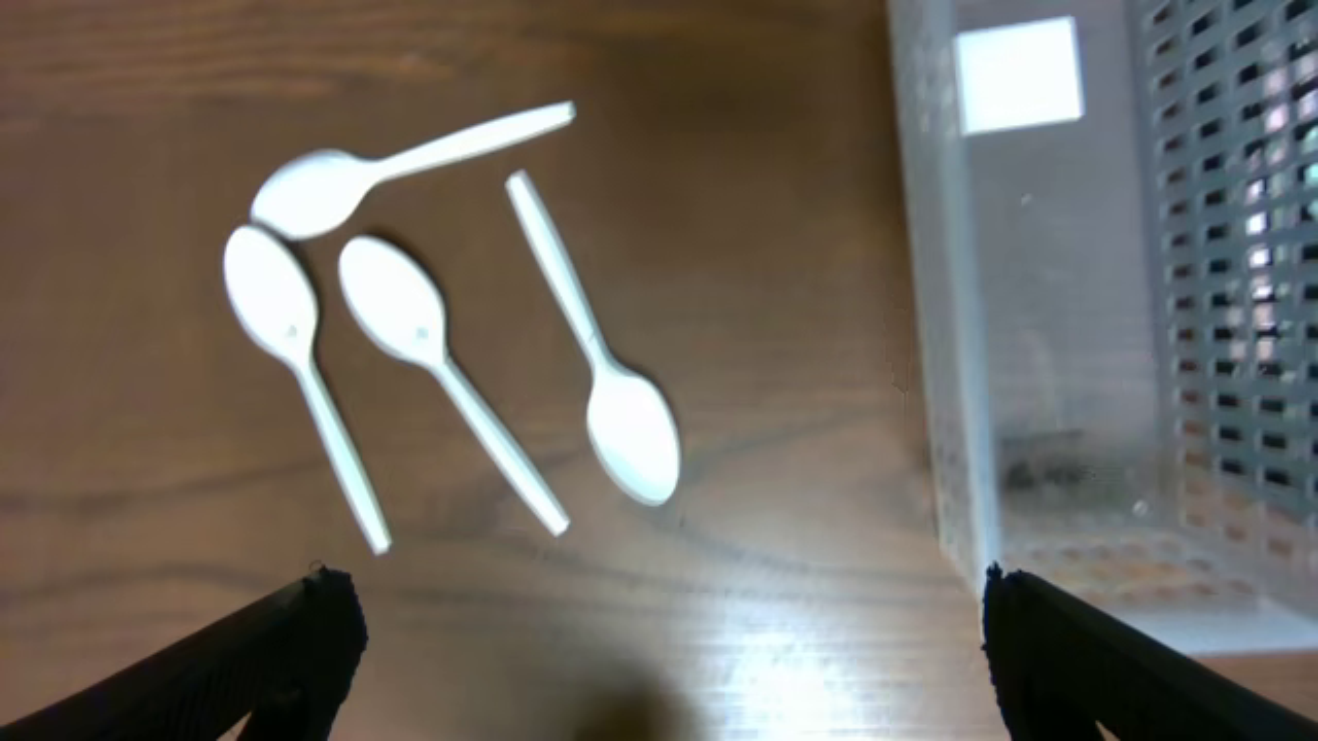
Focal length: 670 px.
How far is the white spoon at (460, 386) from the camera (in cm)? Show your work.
Real size ≈ 17.0 cm
Edge pixels: (348, 243), (567, 524)
Size in the image = √((567 - 348)² + (524 - 243)²) = 356 px
Depth = focal length × real size / size in the image = 670 × 17.0 / 356 = 32.0 cm
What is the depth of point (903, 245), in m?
0.307
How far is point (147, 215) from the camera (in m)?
0.336
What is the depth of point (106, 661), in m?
0.349
